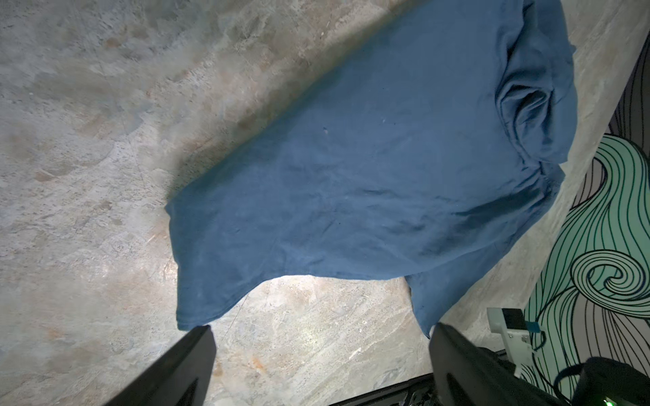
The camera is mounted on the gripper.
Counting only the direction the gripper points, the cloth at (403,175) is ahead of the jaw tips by 17 cm.
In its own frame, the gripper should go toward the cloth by 9 cm right and 0 cm up.
